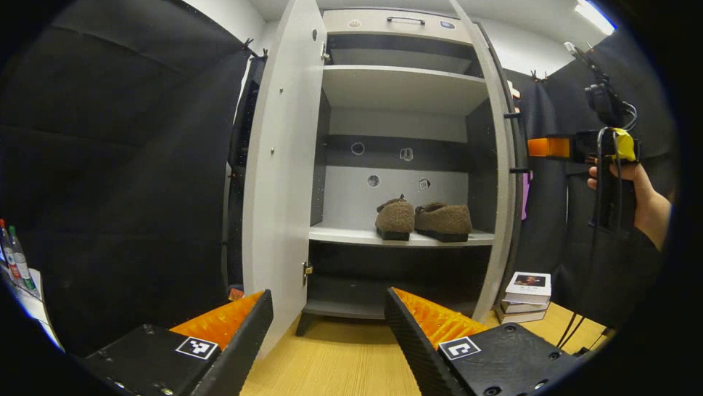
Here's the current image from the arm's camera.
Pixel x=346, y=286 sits 24 in from the camera.
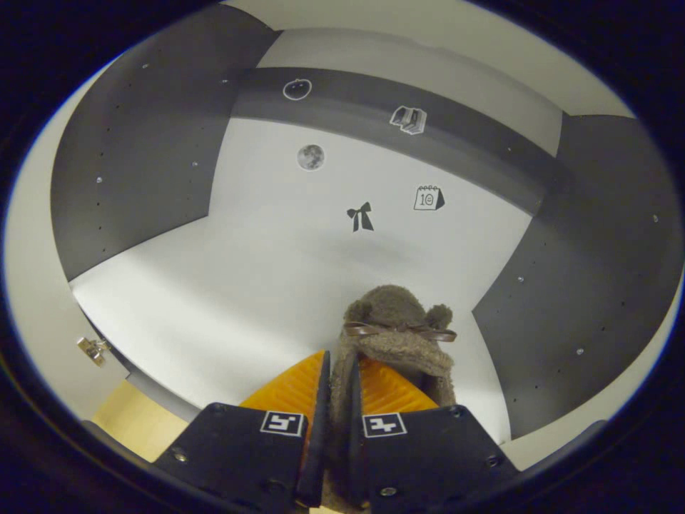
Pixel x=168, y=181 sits 9 in from the camera.
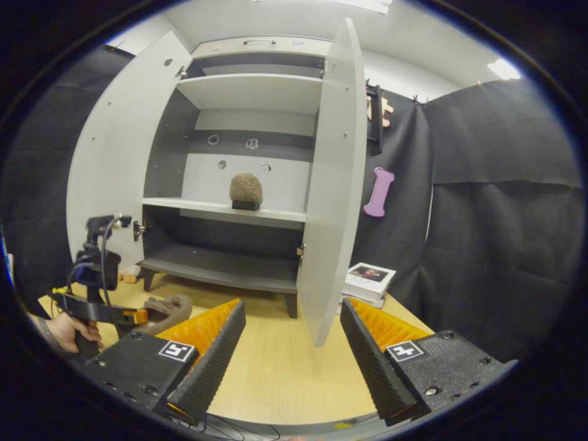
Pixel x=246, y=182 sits 16 in from the camera.
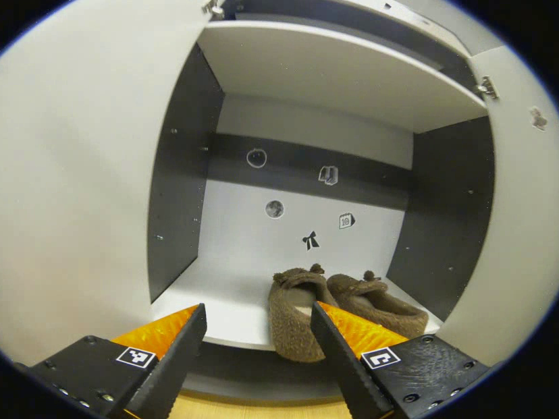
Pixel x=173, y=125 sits 9 in from the camera.
